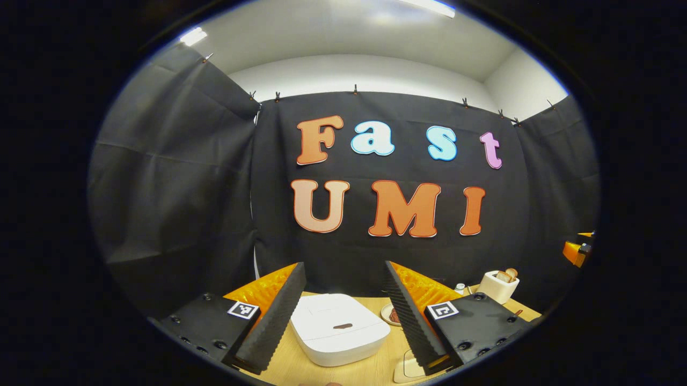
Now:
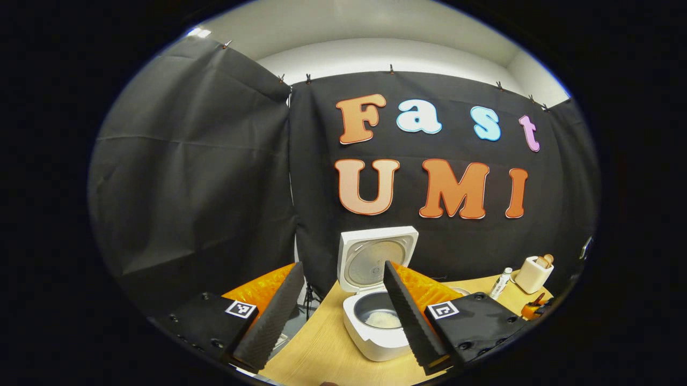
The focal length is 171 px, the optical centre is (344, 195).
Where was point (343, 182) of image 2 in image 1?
[298, 200]
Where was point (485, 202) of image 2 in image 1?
[436, 221]
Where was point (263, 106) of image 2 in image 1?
[230, 124]
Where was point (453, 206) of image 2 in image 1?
[403, 225]
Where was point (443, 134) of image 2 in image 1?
[395, 155]
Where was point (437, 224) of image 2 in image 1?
[387, 242]
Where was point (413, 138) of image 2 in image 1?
[365, 159]
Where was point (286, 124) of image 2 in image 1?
[251, 142]
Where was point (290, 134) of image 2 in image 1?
[253, 151]
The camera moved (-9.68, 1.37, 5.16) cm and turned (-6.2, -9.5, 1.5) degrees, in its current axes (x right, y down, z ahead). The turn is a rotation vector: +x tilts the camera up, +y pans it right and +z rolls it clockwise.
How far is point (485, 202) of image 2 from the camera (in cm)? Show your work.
Match in image 1: (436, 221)
Lens distortion: too large to triangulate
Depth by eye ≈ 61.7 cm
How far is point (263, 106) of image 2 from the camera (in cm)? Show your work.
Match in image 1: (230, 124)
Lens distortion: too large to triangulate
Depth by eye ≈ 73.1 cm
